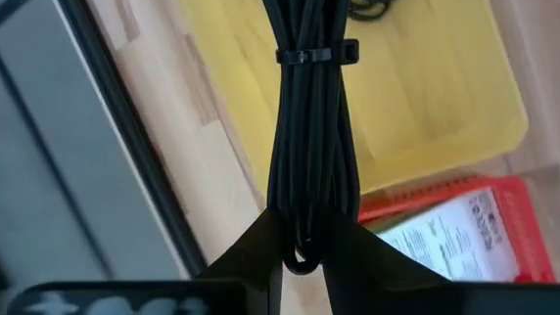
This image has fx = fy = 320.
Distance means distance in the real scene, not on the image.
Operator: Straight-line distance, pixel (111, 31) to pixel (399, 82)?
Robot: 30.9 cm
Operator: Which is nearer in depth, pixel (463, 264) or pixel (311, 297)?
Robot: pixel (463, 264)
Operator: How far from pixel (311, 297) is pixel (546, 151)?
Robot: 25.7 cm
